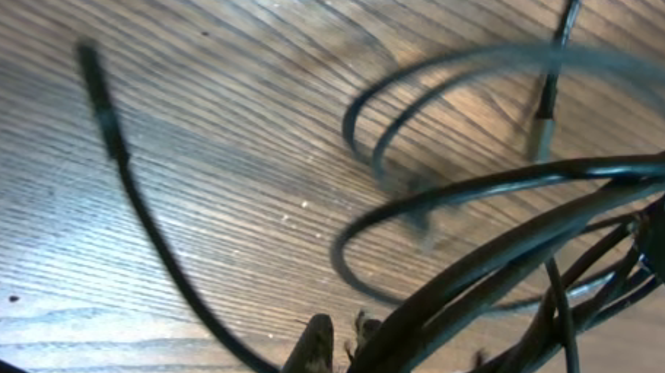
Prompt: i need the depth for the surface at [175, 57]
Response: The surface at [175, 57] is at a depth of 6.7 in.

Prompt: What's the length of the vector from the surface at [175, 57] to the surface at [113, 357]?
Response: The surface at [113, 357] lies at a distance from the surface at [175, 57] of about 5.8 in.

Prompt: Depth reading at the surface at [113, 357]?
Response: The distance from the camera to the surface at [113, 357] is 9.0 in.

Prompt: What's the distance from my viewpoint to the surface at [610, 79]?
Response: The z-distance from the camera to the surface at [610, 79] is 9.2 in.

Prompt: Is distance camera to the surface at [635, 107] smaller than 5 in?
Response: no

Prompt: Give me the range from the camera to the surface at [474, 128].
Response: The distance from the camera to the surface at [474, 128] comes out to 8.8 in.

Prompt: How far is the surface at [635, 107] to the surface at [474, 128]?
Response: The vector from the surface at [635, 107] to the surface at [474, 128] has a length of 3.9 in.

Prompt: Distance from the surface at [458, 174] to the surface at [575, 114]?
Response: Between the surface at [575, 114] and the surface at [458, 174], the distance is 2.7 in.

